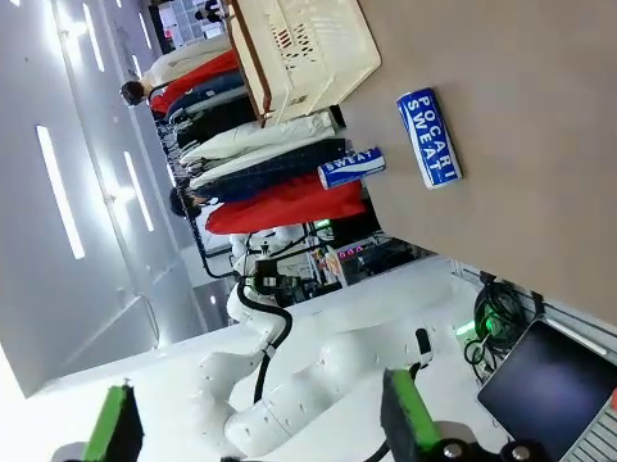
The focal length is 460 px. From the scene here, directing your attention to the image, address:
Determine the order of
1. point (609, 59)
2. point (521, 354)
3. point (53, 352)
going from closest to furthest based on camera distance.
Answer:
point (609, 59), point (521, 354), point (53, 352)

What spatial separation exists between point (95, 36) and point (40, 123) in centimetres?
285.2

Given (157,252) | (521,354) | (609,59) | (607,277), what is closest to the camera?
(609,59)

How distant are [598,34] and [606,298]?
0.24 metres

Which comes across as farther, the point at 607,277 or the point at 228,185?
the point at 228,185

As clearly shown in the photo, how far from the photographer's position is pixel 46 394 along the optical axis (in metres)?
1.93

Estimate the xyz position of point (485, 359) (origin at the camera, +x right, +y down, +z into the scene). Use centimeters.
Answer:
(39.0, 27.6, 92.6)

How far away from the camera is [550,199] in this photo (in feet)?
1.39

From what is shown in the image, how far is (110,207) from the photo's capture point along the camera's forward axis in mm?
4446

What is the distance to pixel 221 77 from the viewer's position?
205.9 centimetres

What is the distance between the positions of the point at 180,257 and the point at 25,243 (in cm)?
418.1

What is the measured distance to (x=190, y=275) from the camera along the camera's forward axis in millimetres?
6850

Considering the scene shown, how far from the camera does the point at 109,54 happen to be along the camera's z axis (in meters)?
5.80

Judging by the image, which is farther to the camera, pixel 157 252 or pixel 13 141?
pixel 157 252

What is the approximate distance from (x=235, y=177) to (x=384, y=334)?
1.30 m

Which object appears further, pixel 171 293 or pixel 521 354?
pixel 171 293

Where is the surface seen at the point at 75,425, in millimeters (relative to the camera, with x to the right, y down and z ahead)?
(-1145, 965, 1928)

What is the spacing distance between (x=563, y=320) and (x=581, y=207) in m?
0.39

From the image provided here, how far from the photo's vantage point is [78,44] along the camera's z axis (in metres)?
4.64

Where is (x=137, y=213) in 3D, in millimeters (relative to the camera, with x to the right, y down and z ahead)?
(-2097, -223, 5396)

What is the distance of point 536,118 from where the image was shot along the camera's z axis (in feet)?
1.31

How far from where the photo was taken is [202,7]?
266.60 inches

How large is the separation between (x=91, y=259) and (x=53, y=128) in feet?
3.92
